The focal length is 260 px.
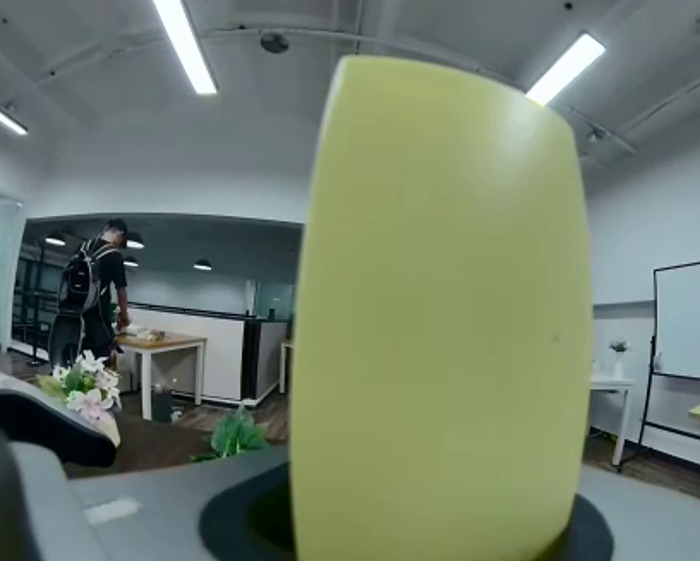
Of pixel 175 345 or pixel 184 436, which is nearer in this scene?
pixel 184 436

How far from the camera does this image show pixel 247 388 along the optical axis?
274.2cm

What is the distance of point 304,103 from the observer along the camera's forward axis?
281.6 centimetres

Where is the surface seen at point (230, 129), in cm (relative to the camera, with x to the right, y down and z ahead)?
(-156.1, -191.0, 308.6)

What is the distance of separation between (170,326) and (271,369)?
4.312 ft

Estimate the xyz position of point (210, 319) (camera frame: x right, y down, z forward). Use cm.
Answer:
(-154.8, 39.9, 276.4)

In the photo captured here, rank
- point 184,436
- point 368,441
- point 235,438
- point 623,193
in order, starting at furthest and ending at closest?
point 623,193 → point 184,436 → point 235,438 → point 368,441

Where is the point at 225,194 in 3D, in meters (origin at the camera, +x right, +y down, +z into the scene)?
(-1.469, -1.007, 2.979)

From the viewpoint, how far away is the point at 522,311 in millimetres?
41

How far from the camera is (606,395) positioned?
1605 millimetres

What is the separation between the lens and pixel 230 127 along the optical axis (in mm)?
3090

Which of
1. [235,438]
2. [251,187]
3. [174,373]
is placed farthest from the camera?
[251,187]

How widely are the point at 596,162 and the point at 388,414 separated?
3393mm

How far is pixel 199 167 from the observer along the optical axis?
9.948ft

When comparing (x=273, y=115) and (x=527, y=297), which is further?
(x=273, y=115)

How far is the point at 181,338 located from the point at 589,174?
15.218 feet

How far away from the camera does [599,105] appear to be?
142.8 centimetres

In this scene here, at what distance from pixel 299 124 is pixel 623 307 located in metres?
4.143

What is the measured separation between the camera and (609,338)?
166.5 cm

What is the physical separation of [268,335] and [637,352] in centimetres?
393.7

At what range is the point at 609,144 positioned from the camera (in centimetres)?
161.8

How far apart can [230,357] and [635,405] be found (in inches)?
158.76

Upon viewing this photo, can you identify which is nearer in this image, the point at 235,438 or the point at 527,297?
the point at 527,297
